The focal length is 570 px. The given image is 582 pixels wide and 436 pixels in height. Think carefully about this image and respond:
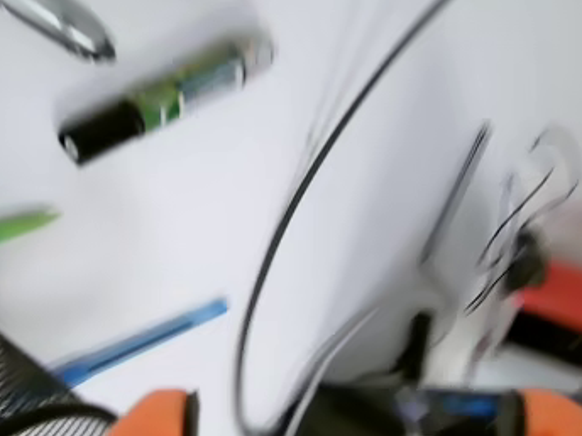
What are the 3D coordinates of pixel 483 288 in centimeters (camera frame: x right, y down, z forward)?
(26.8, 10.0, 82.7)

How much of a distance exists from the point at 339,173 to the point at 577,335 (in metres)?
0.698

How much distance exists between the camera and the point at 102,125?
0.252 meters

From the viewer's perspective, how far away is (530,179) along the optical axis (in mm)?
814

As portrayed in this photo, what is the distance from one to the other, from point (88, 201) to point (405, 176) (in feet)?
1.099

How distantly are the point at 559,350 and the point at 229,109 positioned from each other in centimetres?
84.1

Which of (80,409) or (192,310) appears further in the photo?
(192,310)

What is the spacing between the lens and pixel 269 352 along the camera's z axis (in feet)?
1.455

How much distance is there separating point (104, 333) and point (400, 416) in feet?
1.567

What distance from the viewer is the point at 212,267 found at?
36.1cm

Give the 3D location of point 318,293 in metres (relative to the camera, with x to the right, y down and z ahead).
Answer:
(0.023, 0.063, 0.479)

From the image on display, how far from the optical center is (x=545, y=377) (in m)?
0.969

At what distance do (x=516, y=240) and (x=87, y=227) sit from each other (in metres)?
0.733

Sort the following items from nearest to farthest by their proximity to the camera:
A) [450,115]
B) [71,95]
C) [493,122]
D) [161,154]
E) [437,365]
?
[71,95] → [161,154] → [450,115] → [493,122] → [437,365]

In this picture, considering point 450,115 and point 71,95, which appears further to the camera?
point 450,115

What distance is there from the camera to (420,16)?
1.548 ft

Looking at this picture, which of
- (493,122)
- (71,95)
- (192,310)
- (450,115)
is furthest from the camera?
(493,122)

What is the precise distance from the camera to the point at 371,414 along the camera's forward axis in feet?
1.983

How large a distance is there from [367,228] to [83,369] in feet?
0.951

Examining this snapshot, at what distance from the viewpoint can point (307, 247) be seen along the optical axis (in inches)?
17.46

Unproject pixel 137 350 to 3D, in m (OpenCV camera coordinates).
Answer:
(-0.089, 0.077, 0.323)

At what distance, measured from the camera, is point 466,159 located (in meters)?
0.643
